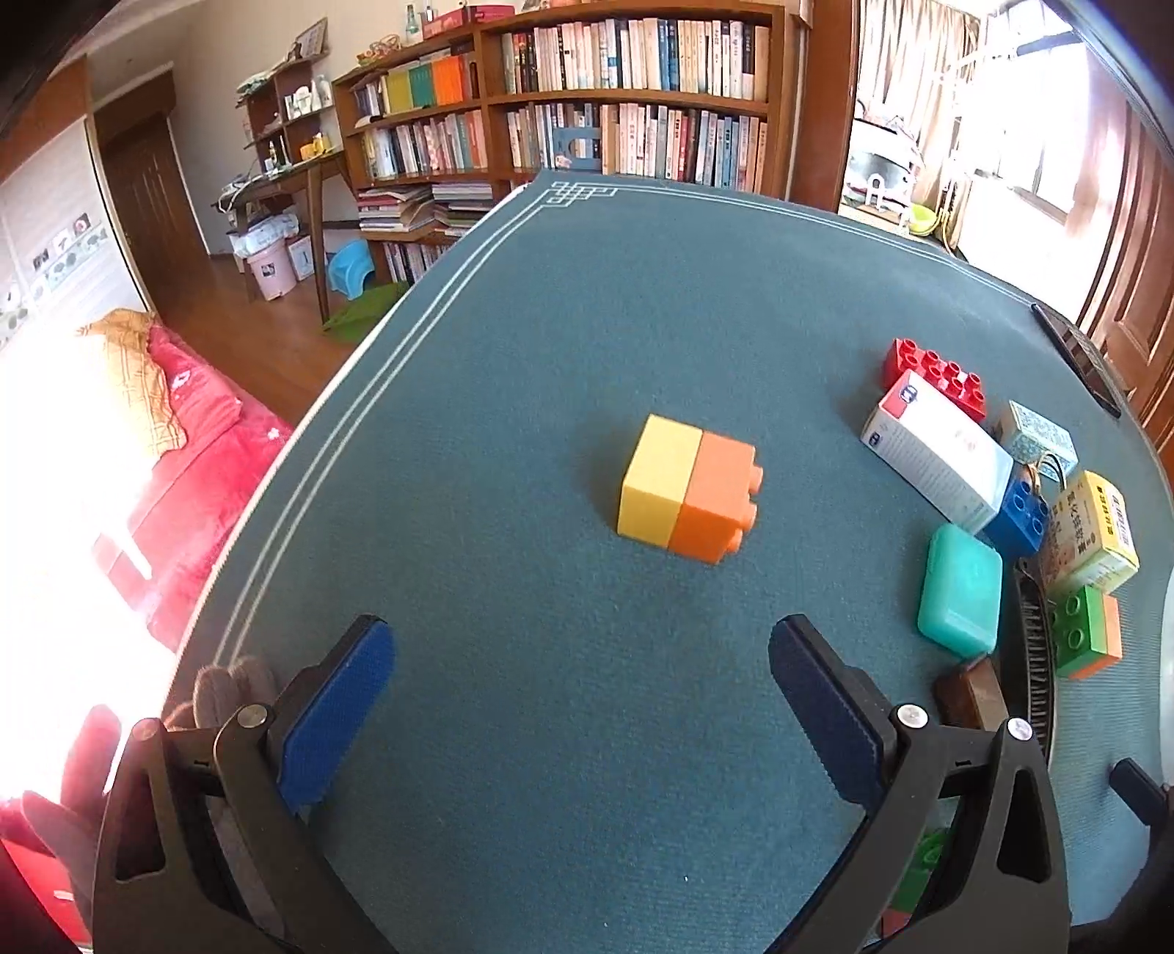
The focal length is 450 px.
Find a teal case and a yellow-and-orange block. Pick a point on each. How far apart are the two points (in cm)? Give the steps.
Teal case: pixel (963, 571), depth: about 12.6 cm
Yellow-and-orange block: pixel (690, 481), depth: about 14.1 cm
Offset in the image plane: about 11.9 cm
Depth offset = 14.1 - 12.6 = 1.5 cm
Total distance = sqrt(offset in the image plane^2 + depth offset^2) = sqrt(11.9^2 + 1.5^2) = 12.0 cm
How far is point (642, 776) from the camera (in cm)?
11.5
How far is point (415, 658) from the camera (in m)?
0.140
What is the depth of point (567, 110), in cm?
88.7
